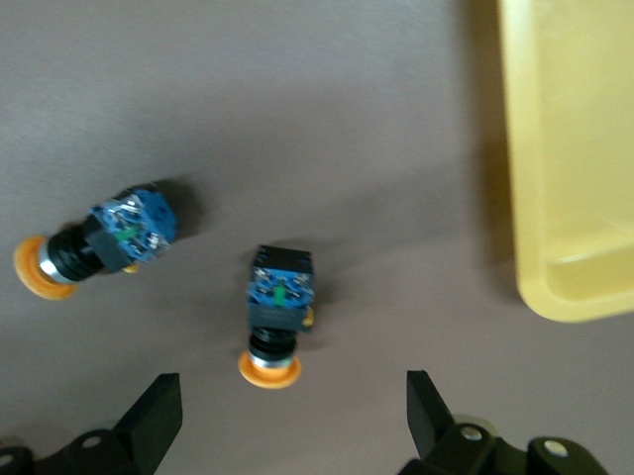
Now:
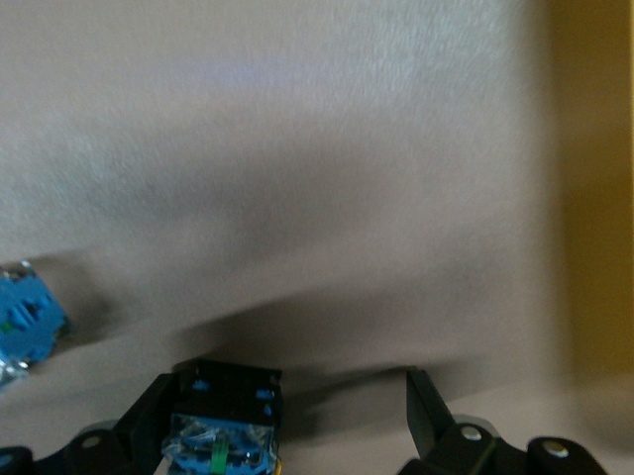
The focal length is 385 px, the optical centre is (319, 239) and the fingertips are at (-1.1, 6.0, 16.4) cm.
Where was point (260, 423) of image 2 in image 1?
[303, 272]
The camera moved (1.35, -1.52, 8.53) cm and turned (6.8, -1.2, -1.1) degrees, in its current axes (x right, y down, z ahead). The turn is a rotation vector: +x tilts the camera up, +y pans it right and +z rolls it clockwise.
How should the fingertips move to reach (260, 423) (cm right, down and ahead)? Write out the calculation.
In image 1: (303, 272)
Lens distortion: small
Corrected for the turn = (303, 272) rotated by (-6.8, 1.2, 1.1) degrees = (310, 318)
Shift in y = 318 - 423 = -105 px
Pixels from centre = 318 - 239 = 79 px
Depth = (focal length × move down - pixels from centre × move ahead) / shift = (385 × (-1.52) - 79 × 8.53) / (-105) = (-585.2 - 673.87) / (-105) = -1259.07 / (-105) = 12.0 cm
Right of the camera = (x - centre x) × depth / focal length = (260 - 319) × 12.0 / 385 = -1.8 cm
Down from the camera = (y - centre y) × depth / focal length = (423 - 239) × 12.0 / 385 = 5.7 cm
Offset = (right, down, depth) - fingertips = (-1.8, 5.7, 12.0) - (-1.1, 6.0, 16.4) = (-0.7, -0.3, -4.4) cm
Between the fingers? maybe
